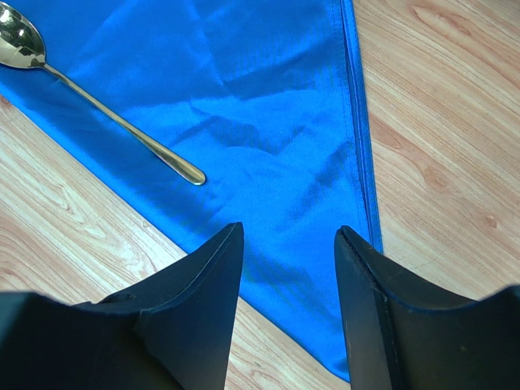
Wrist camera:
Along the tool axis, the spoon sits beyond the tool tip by 16.1 centimetres.
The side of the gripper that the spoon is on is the left.
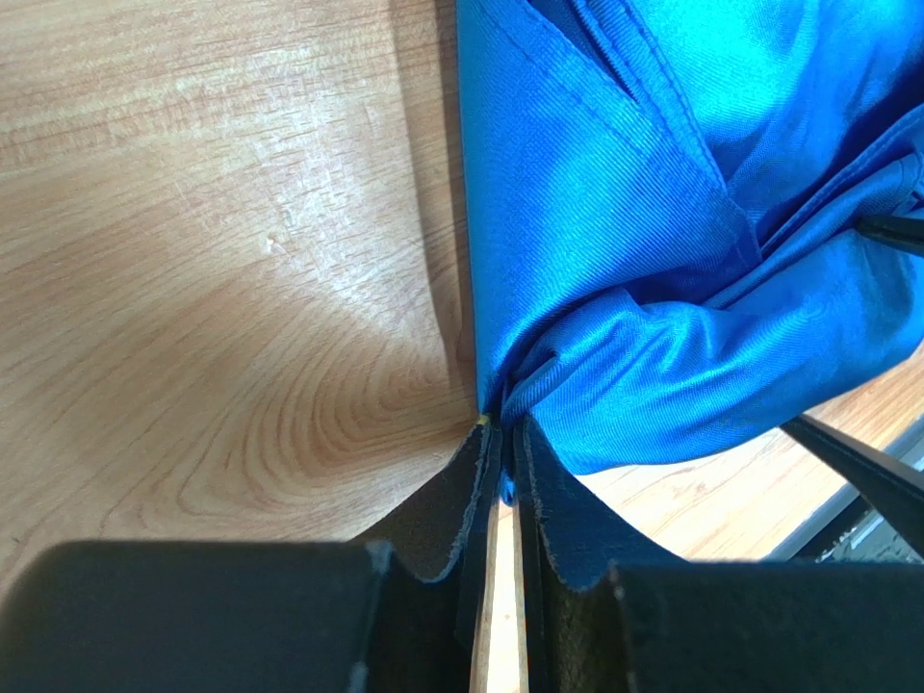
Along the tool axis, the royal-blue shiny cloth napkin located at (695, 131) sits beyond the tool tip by 6.2 centimetres.
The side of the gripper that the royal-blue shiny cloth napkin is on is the right.
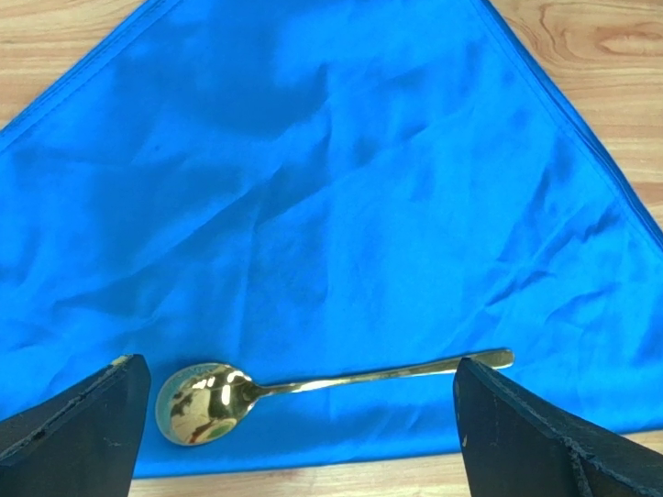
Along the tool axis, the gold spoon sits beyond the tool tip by 6.7 centimetres.
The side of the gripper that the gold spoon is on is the left.
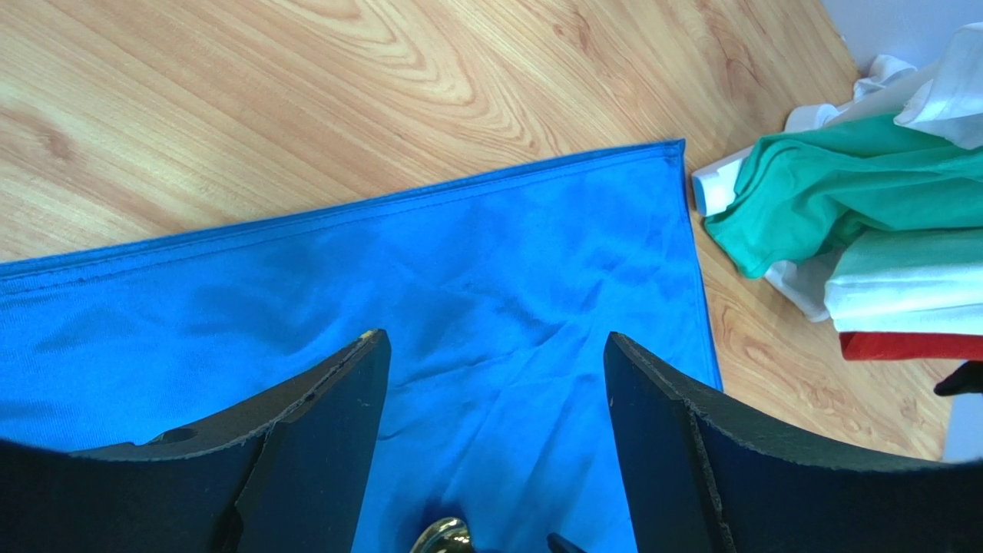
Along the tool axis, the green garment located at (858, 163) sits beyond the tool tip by 18.2 centimetres.
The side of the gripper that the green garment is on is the right.
